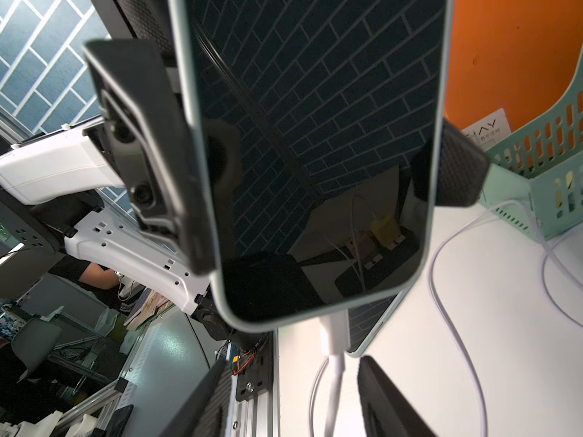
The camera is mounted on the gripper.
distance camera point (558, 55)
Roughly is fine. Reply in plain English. Roughly 0.30m.
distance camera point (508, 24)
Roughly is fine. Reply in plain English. Roughly 0.30m.
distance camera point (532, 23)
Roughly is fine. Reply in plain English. Roughly 0.29m.
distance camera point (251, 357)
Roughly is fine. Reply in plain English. Roughly 0.42m.
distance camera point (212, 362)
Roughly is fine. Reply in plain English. Roughly 0.48m.
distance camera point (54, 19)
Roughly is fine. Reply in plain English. Roughly 0.45m.
